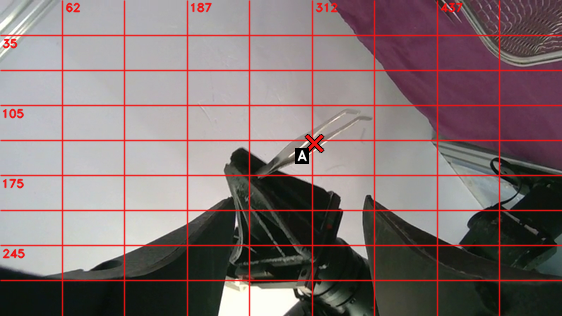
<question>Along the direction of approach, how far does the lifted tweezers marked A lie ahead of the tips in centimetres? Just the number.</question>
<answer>3.3</answer>
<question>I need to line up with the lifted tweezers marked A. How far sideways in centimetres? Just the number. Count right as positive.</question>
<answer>+0.8</answer>
